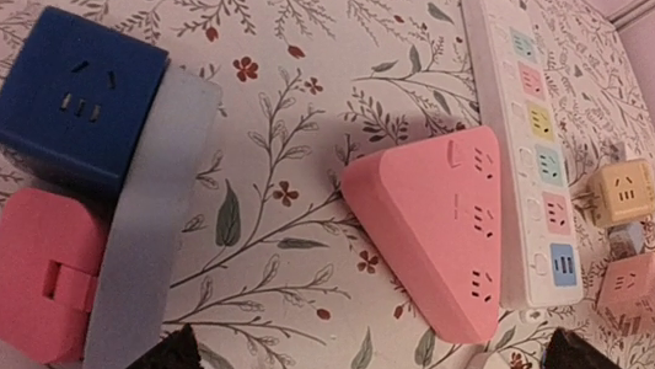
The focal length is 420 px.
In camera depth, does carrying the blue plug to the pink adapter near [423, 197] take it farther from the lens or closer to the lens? Farther
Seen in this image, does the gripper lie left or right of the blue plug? Right
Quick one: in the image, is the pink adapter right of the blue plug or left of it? Right
